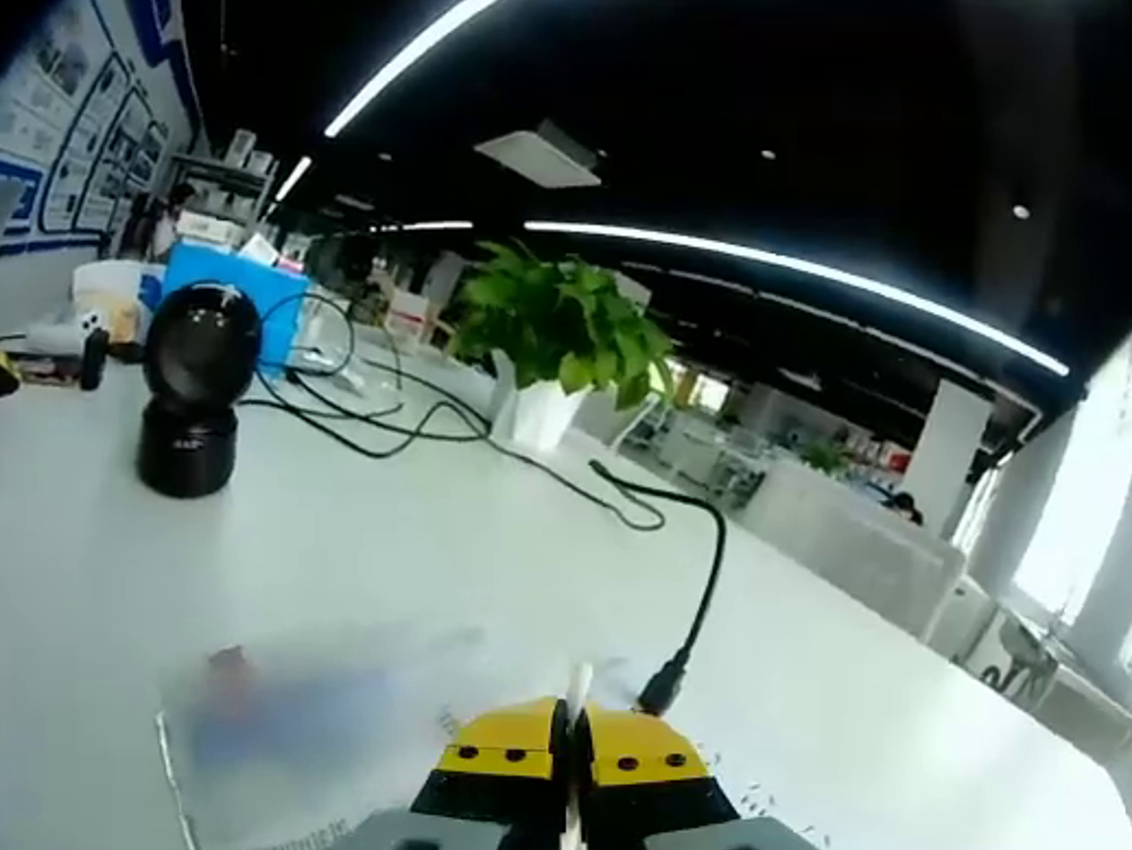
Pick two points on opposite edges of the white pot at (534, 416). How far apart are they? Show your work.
Physical size ≈ 12.8 cm
Opposite edges: (495, 394), (566, 428)
Size in pixels = √((566 − 495)² + (428 − 394)²) = 79 px
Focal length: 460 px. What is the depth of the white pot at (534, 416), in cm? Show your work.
Distance = focal length × physical size ÷ size in pixels = 460 × 12.8 ÷ 79 = 74.5 cm
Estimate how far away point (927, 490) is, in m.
3.920
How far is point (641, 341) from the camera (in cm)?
65.2
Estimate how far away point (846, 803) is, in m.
0.202
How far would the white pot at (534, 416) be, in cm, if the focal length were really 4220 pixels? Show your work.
Distance = focal length × physical size ÷ size in pixels = 4220 × 12.8 ÷ 79 = 683.7 cm
